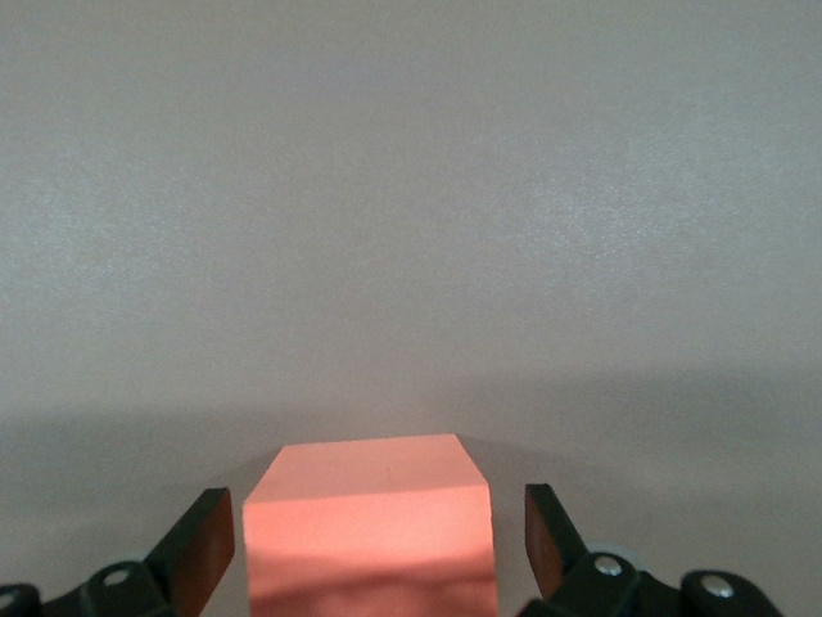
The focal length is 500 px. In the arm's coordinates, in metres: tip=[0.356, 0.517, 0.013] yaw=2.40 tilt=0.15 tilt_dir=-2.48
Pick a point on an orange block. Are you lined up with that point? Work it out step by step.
Orange block: at (369, 527)
Going straight down, the gripper lands at: (381, 491)
Error right in the picture ≈ -0.001 m
Error up in the picture ≈ 0.006 m (as if seen from straight overhead; perspective puts the point's pixel below the landing spot)
Picture right, in the arm's axes = (cos(yaw), sin(yaw)) = (cos(2.40), sin(2.40)) = (-0.737, 0.675)
Picture up, in the arm's axes = (-sin(yaw), cos(yaw)) = (-0.675, -0.737)
Move = error right · picture right + error up · picture up = -0.001 · (-0.737, 0.675) + 0.006 · (-0.675, -0.737) = (-0.003, -0.005) m
Target = tip + move = (0.356, 0.517) + (-0.003, -0.005) = (0.353, 0.512) m
Distance to move = √((-0.003)² + (-0.005)²) = 0.006 m
Lined up (within 0.02 m)? 0.006 < 0.02, so yes
